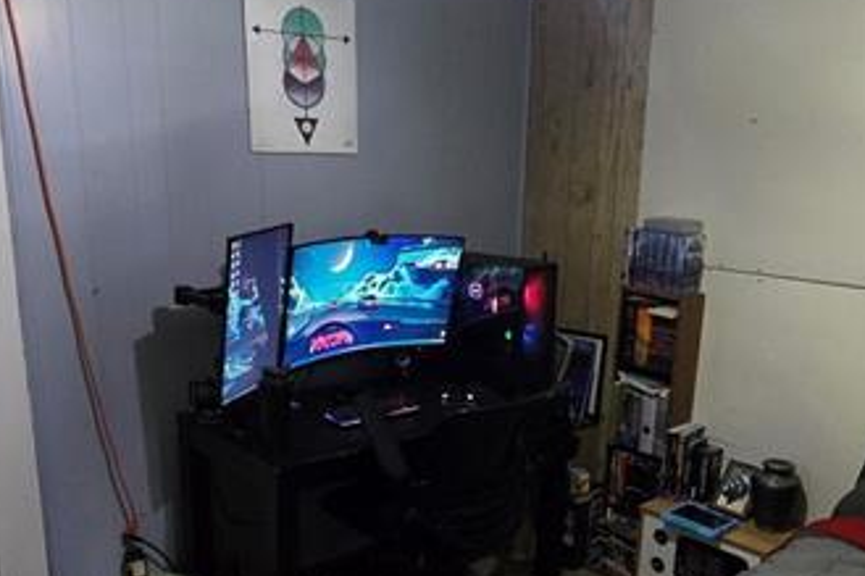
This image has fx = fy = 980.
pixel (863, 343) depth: 9.3 feet
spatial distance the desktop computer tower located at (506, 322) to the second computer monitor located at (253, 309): 3.0 feet
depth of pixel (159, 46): 8.7 feet
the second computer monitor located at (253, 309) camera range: 8.3 feet
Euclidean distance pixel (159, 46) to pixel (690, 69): 5.3 feet
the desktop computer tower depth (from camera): 10.4 feet
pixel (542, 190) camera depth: 12.1 feet
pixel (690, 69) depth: 10.4 feet
